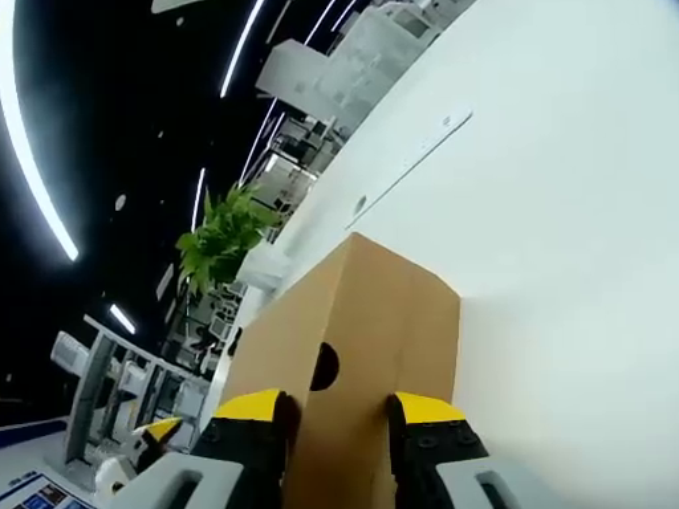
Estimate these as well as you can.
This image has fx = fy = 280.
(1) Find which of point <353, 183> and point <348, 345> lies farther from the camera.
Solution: point <353, 183>
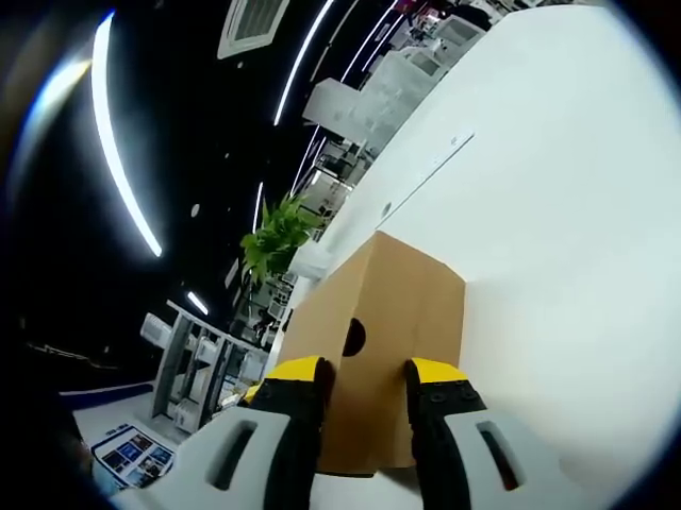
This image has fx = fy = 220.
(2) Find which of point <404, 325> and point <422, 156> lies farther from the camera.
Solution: point <422, 156>
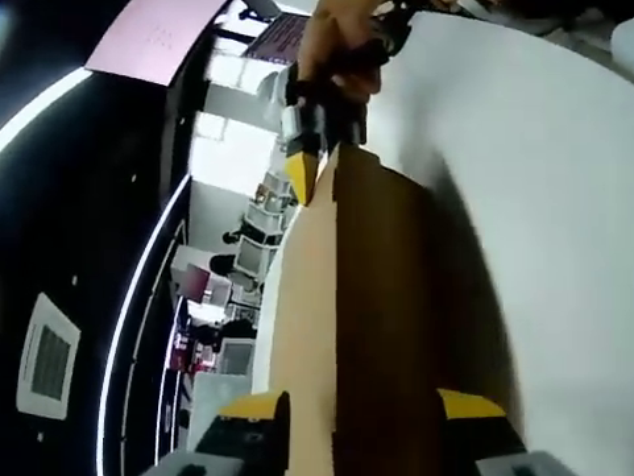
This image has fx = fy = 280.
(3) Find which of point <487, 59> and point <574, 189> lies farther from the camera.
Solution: point <487, 59>
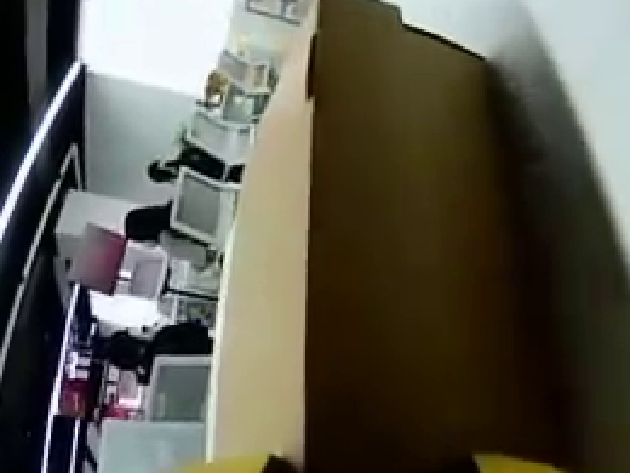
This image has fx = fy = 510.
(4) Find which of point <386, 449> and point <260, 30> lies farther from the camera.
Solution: point <260, 30>
